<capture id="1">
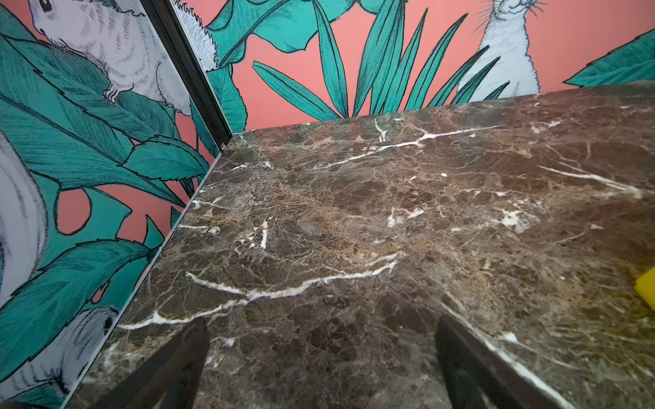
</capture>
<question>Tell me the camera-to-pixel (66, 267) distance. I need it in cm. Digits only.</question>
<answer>23.4</answer>
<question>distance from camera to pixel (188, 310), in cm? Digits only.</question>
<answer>22.4</answer>
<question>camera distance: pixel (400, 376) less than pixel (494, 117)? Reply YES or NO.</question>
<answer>YES.</answer>
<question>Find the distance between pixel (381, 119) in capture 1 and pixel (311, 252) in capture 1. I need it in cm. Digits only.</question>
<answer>26.2</answer>
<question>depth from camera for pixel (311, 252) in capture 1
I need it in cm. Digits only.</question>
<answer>24.5</answer>
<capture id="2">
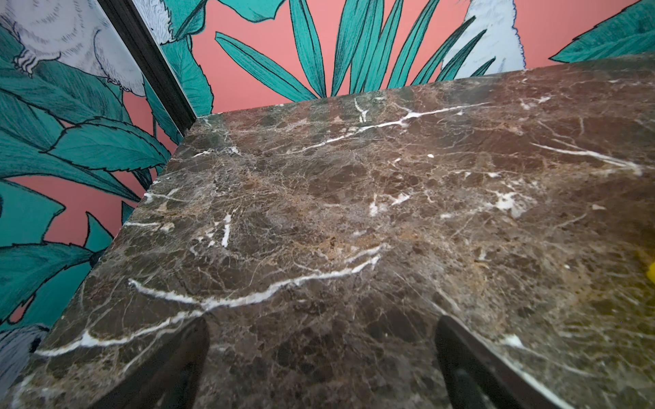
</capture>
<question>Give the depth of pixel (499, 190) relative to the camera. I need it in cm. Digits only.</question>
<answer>21.3</answer>
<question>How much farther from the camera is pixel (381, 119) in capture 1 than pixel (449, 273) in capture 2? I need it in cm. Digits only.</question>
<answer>22.6</answer>
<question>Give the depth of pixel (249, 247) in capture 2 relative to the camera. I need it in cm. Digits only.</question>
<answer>21.3</answer>
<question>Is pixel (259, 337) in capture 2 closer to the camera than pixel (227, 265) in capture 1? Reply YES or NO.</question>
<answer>YES.</answer>
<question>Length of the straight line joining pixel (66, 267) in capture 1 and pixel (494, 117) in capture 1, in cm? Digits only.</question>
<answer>56.3</answer>
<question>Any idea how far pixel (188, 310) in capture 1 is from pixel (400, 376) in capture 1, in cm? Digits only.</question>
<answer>19.6</answer>
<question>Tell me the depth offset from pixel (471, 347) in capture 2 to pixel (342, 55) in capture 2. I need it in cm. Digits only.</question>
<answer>29.7</answer>
